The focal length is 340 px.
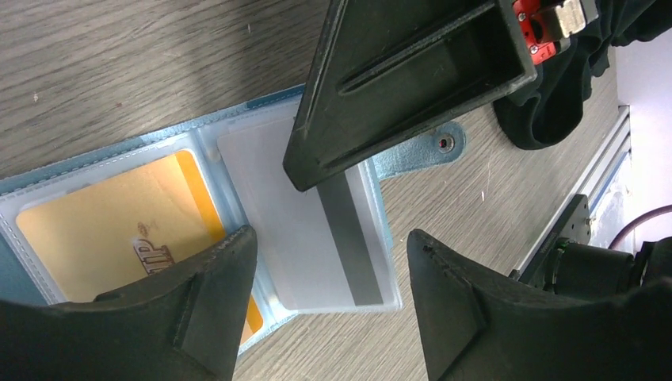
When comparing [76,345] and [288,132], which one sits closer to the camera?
[76,345]

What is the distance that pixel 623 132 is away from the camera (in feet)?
1.64

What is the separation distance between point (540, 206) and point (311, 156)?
1.050 ft

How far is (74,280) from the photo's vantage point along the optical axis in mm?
116

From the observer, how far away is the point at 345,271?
5.43 inches

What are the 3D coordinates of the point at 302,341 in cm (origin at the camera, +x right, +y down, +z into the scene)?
(-1.8, 7.8, 18.0)

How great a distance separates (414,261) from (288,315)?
7.5cm

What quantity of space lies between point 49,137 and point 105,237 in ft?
0.12

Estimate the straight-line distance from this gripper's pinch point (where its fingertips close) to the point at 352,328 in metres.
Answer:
0.08

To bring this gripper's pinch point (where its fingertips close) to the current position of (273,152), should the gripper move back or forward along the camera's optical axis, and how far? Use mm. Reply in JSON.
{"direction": "back", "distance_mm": 18}

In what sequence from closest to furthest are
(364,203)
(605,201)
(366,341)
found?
(364,203) → (366,341) → (605,201)

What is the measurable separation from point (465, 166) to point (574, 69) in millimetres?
134

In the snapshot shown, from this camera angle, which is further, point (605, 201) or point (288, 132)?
point (605, 201)

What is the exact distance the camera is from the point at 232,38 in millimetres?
141

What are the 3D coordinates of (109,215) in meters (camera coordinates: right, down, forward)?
(-0.079, 0.008, 0.119)

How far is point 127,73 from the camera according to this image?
0.12m

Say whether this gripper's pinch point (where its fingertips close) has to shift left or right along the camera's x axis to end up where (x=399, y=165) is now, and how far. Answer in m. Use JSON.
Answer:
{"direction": "right", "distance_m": 0.037}

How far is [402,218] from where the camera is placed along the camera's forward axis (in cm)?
21.8

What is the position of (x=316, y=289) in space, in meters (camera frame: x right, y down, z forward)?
(-0.008, 0.042, 0.148)

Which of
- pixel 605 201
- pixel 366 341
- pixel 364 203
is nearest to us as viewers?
pixel 364 203

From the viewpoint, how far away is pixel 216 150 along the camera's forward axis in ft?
0.46

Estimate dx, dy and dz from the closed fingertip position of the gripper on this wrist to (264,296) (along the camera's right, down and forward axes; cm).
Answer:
(-3.1, 3.0, 0.8)

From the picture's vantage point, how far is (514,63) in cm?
9.4

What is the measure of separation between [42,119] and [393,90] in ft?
0.36

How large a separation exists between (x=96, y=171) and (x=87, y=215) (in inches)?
0.60

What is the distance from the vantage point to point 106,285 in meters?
0.12
